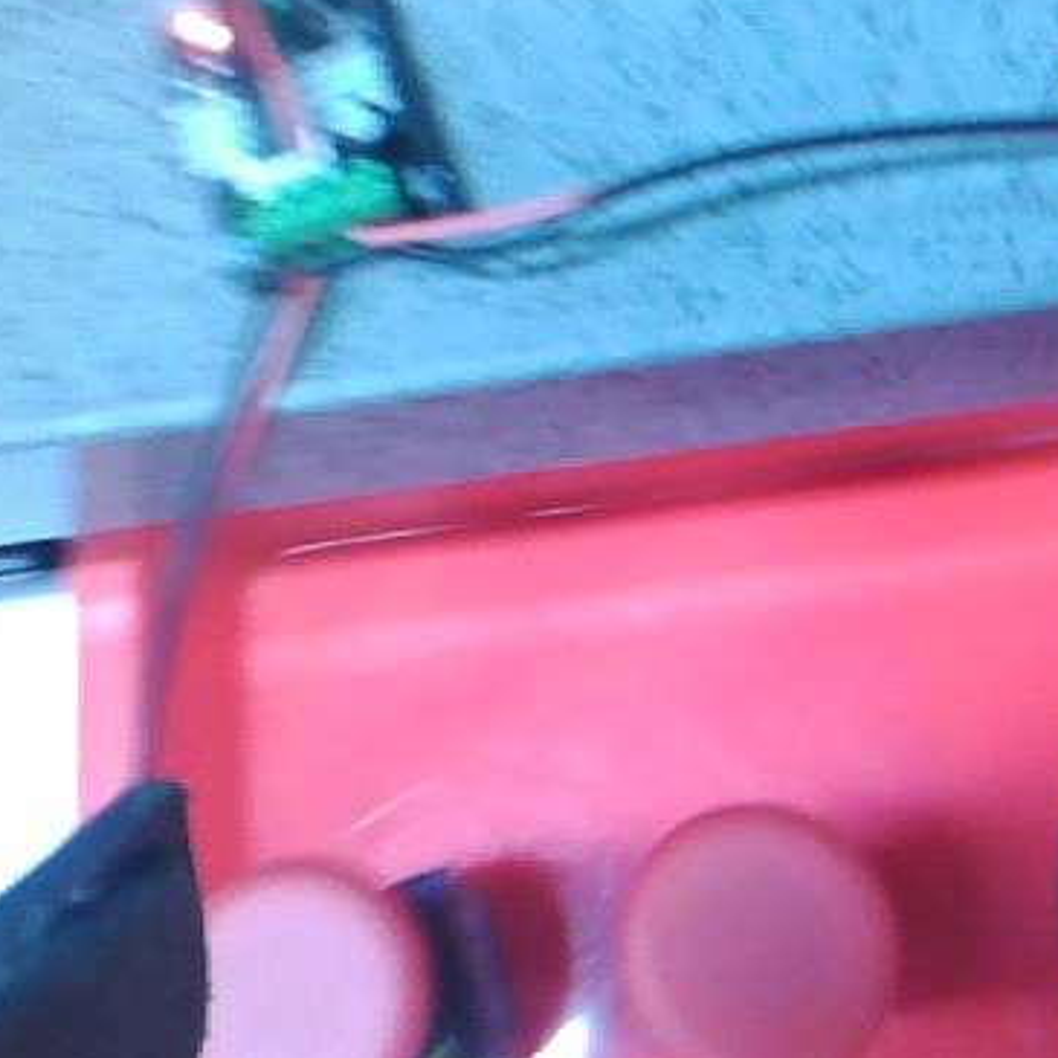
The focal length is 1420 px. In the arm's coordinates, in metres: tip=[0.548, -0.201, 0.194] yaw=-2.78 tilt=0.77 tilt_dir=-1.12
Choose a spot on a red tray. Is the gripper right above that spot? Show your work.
Red tray: pixel (876, 627)
Going straight down, the gripper lands at: (711, 967)
Offset right in the picture ≈ 0.032 m
Offset up in the picture ≈ 0.069 m
Picture right, in the arm's axes = (cos(yaw), sin(yaw)) = (cos(-2.78), sin(-2.78)) = (-0.935, -0.354)
Picture up, in the arm's axes = (-sin(yaw), cos(yaw)) = (0.354, -0.935)
Move = offset right × picture right + offset up × picture up = 0.032 × (-0.935, -0.354) + 0.069 × (0.354, -0.935) = (-0.005, -0.076) m
Goal = tip + move = (0.548, -0.201) + (-0.005, -0.076) = (0.543, -0.277) m
Distance to move = √((-0.005)² + (-0.076)²) = 0.076 m
Lined up (within 0.02 m)? 0.076 ≥ 0.02, so no
